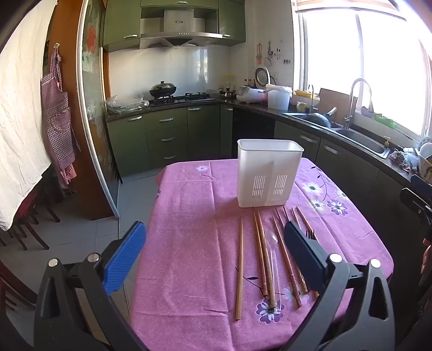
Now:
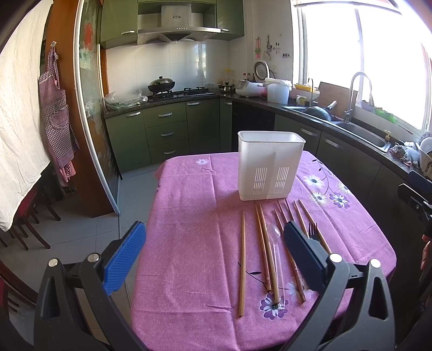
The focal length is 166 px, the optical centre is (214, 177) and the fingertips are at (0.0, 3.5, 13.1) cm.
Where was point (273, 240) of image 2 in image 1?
[270, 246]
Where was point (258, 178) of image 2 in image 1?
[256, 186]
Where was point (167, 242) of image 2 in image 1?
[166, 247]
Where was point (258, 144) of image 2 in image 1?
[257, 153]
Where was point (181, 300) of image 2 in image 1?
[179, 303]
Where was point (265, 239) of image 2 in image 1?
[262, 246]
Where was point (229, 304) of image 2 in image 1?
[226, 308]
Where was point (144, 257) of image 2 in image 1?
[143, 261]
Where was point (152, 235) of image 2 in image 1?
[152, 240]
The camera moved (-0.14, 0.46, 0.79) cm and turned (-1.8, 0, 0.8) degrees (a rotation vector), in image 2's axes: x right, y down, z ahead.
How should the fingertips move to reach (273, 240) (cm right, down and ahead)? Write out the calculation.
Same point in image 1: (270, 246)
Lens distortion: too large to triangulate
Estimated depth: about 29.9 cm
Right of the camera: about 11.8 cm
Down from the camera: about 12.6 cm
From the fingertips = (right, down, depth) - fingertips = (11.8, 12.6, 29.9) - (0.0, 3.5, 13.1) = (11.8, 9.1, 16.8) cm
Between the fingers? no
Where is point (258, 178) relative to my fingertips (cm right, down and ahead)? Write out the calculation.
Same point in image 1: (256, 186)
Lens distortion: small
Corrected for the turn = (256, 186) rotated by (1.8, 0, -0.8) degrees = (256, 180)
Disparity in x = 256 - 258 = -2 px, too small to triangulate
Estimated depth: about 36.2 cm
Right of the camera: about 9.8 cm
Down from the camera: about 0.3 cm
From the fingertips = (right, down, depth) - fingertips = (9.8, 0.3, 36.2) - (0.0, 3.5, 13.1) = (9.8, -3.2, 23.1) cm
Between the fingers? no
